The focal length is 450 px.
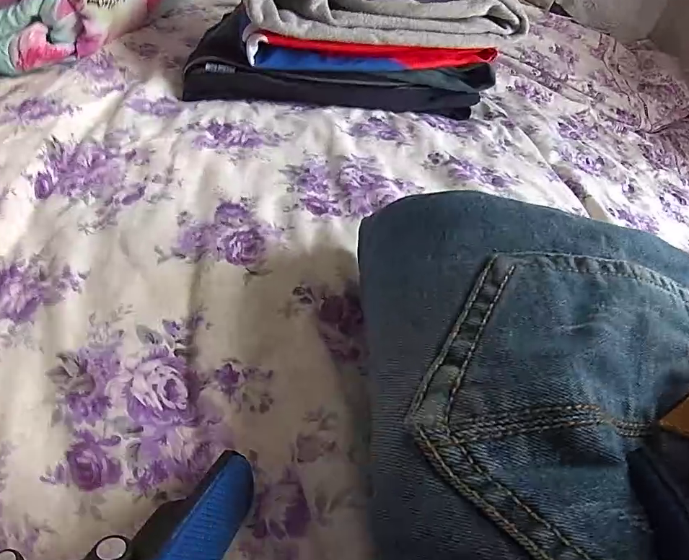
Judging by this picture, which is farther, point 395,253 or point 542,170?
point 542,170

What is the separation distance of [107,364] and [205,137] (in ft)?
0.56

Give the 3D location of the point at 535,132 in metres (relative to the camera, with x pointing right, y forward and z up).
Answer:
(0.185, 0.402, 0.154)

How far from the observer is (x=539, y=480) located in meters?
0.08

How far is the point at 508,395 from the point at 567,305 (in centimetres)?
3.5

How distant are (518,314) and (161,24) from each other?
55.7 centimetres

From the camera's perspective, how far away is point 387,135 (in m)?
0.30

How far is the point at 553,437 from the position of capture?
0.272ft

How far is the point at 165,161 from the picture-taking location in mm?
230

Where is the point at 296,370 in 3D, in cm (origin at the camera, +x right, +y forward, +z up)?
(-1.6, 14.3, -2.9)

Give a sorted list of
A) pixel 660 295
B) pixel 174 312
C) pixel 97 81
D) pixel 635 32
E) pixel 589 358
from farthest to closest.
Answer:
1. pixel 635 32
2. pixel 97 81
3. pixel 174 312
4. pixel 660 295
5. pixel 589 358

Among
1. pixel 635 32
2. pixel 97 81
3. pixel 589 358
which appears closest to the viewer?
pixel 589 358

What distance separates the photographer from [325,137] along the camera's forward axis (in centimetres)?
28.0

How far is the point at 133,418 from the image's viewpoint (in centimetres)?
11.9

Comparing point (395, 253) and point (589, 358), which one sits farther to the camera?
point (395, 253)

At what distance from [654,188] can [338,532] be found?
1.565 ft

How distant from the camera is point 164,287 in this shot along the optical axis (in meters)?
0.16

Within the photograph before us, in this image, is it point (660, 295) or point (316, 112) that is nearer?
point (660, 295)

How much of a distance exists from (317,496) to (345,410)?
3.0 centimetres

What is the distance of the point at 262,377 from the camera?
5.49 inches

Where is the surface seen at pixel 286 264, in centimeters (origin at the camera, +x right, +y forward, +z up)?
(-2.4, 18.5, 0.7)

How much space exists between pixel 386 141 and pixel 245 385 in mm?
209

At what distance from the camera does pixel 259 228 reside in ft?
0.66
